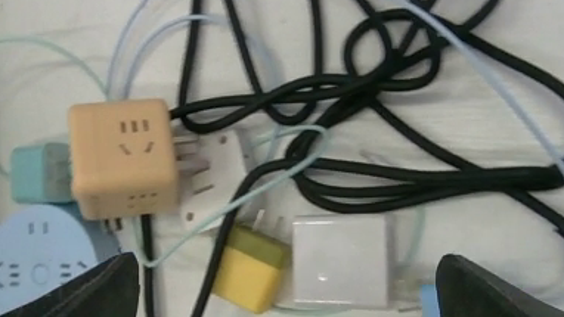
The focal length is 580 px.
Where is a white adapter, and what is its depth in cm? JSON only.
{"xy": [343, 261], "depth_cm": 33.1}
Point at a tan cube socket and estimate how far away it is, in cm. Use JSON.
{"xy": [121, 158], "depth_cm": 32.6}
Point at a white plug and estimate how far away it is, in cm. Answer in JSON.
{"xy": [210, 164], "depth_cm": 37.1}
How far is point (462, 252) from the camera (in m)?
0.34
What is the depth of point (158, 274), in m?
0.40
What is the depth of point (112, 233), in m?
0.41
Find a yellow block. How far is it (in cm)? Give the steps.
Position in the image: (250, 273)
Endpoints: (241, 307), (265, 234)
Apparent size = √((265 − 241)² + (307 − 234)²) = 77 px
Physical size ≈ 4.7 cm
Depth = focal length × physical size ÷ apparent size = 580 × 4.7 ÷ 77 = 35.4 cm
